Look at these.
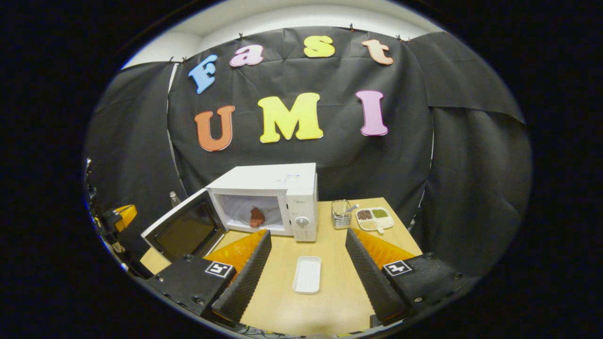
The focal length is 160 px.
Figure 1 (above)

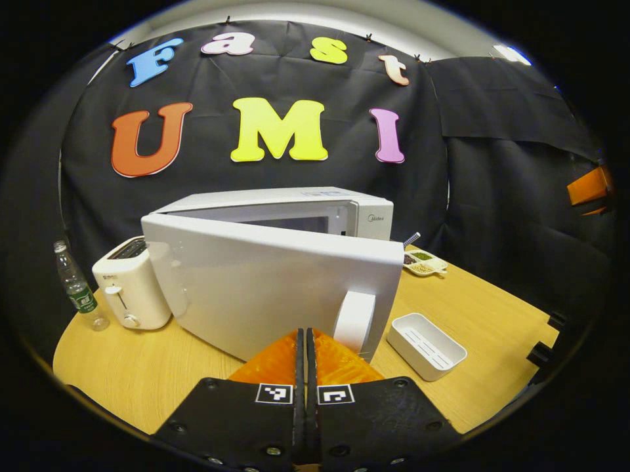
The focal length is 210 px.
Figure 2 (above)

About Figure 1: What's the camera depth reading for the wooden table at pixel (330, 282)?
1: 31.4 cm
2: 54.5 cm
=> 1
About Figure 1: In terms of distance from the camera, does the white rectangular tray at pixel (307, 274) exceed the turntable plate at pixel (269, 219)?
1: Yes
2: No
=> 2
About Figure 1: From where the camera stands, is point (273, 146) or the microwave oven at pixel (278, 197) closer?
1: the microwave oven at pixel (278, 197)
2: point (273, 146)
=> 1
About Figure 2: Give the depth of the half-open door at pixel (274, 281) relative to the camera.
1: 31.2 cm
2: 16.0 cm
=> 2
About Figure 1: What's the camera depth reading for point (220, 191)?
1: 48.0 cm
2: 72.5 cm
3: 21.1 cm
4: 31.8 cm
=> 1
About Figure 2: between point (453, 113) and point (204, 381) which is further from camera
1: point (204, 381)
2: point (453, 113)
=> 2
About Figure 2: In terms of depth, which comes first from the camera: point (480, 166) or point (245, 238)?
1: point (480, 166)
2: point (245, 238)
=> 2
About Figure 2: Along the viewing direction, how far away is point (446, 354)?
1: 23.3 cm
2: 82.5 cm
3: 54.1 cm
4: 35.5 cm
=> 1
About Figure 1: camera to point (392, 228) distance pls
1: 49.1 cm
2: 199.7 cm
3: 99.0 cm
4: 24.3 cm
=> 1
